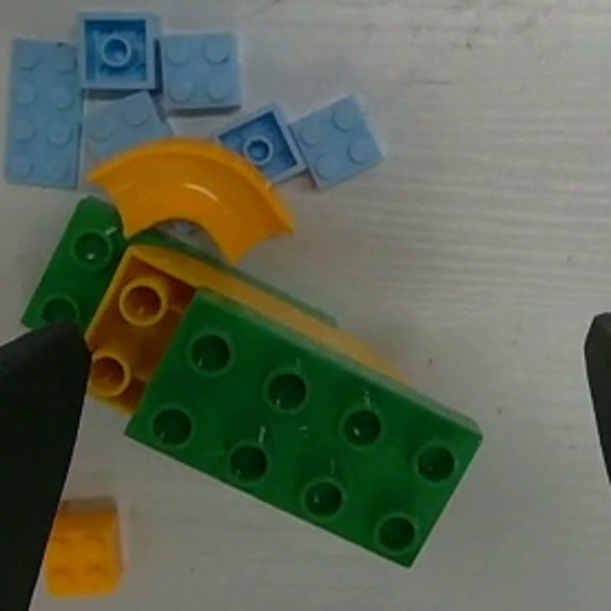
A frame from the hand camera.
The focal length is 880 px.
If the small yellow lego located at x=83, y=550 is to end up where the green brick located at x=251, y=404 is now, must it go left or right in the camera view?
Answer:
right
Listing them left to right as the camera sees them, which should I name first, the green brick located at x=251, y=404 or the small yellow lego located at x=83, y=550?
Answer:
the small yellow lego
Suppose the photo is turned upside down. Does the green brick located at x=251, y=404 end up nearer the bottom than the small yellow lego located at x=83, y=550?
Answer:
yes
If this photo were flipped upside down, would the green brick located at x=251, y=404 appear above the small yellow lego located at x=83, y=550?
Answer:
no
